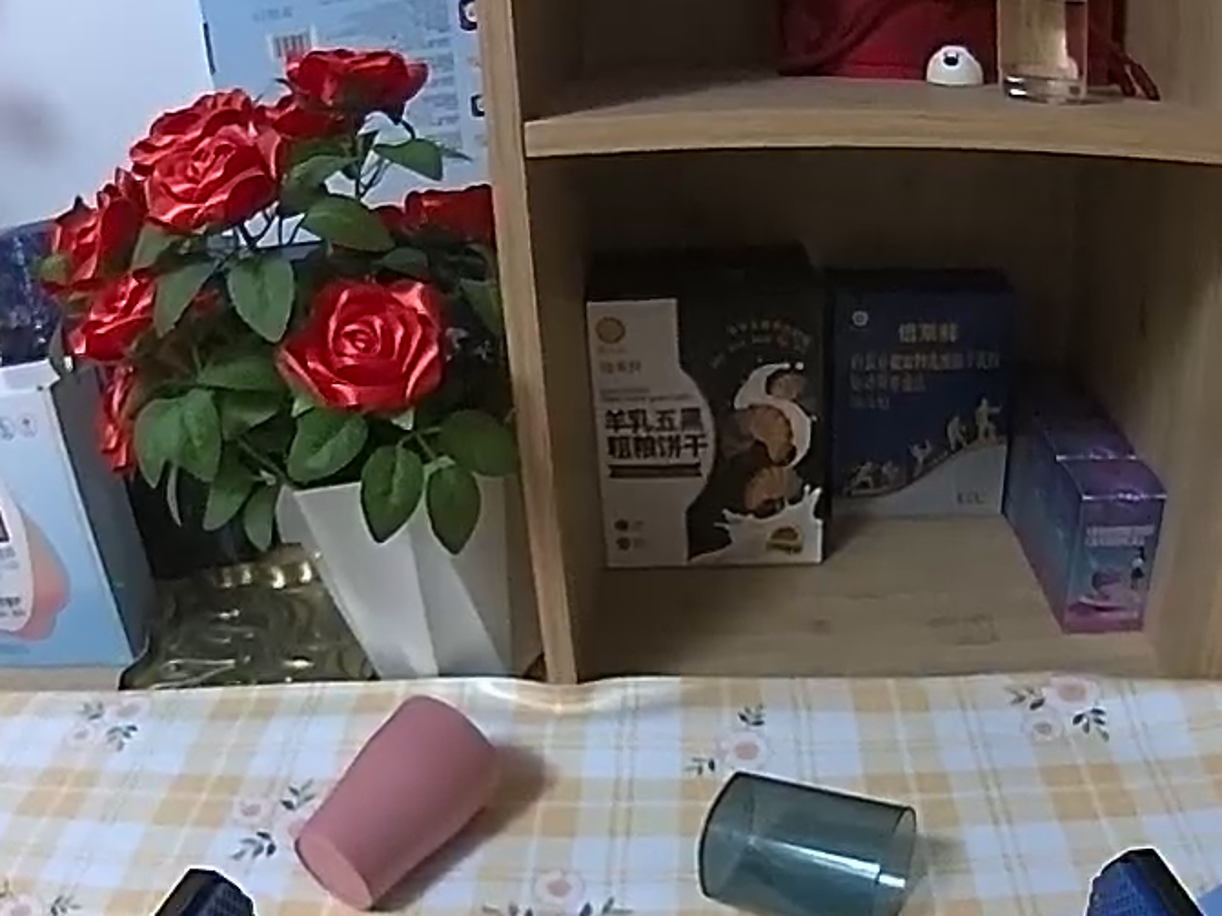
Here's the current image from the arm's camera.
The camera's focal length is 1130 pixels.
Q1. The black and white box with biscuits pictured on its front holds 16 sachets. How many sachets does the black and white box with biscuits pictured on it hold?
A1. 16 sachets

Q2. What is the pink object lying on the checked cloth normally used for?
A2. Holding drinks

Q3. Edge to edge, how wide is the pink cup near (399, 802) (mm)?
A3. ~62 mm.

Q4. I'd like the real length of the pink cup near (399, 802), please. Use mm.
A4. ~115 mm.

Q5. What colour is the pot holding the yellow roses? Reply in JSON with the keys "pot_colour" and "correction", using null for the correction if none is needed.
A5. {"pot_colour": "white", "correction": "The roses are red, not yellow."}

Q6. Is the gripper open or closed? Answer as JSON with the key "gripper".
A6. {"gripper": "open"}

